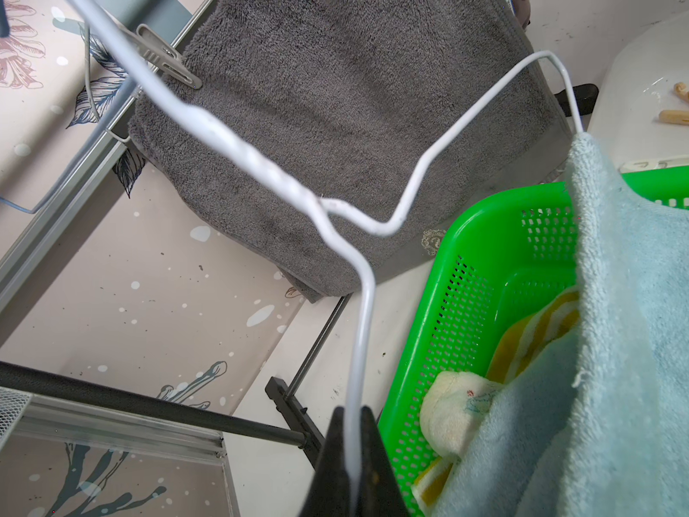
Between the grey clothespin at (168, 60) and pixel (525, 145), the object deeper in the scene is pixel (525, 145).
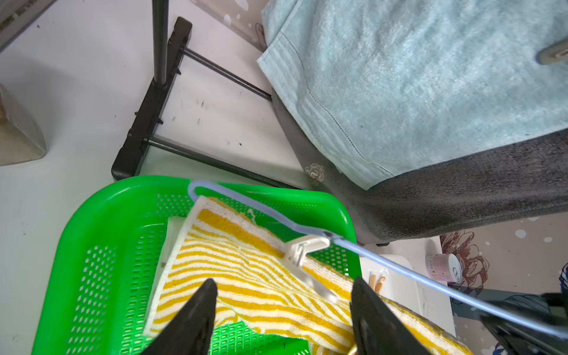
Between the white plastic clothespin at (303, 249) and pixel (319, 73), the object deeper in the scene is pixel (319, 73).
